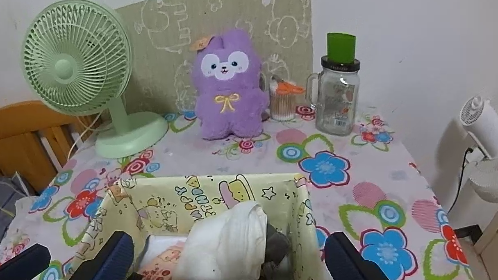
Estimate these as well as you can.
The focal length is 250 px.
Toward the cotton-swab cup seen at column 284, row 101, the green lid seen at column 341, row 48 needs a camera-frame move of 3.0 inches left, 2.6 inches down and 5.0 inches forward.
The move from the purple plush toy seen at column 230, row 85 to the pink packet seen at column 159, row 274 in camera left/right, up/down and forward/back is 2.8 inches left, 9.8 inches down and 8.5 inches back.
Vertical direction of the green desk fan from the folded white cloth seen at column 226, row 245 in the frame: up
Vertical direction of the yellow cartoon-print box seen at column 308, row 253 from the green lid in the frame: down
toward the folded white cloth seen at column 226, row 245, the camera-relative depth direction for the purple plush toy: closer
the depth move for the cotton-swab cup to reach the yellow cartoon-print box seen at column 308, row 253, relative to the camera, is closer
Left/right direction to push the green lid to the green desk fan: left.
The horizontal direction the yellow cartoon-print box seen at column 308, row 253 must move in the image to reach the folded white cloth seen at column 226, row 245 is left.
